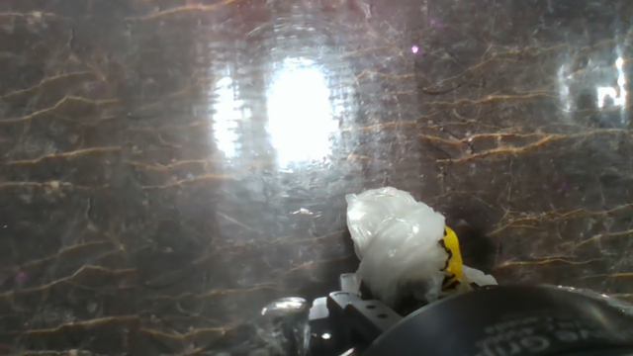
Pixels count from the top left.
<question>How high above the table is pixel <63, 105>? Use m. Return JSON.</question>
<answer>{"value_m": 0.000}</answer>
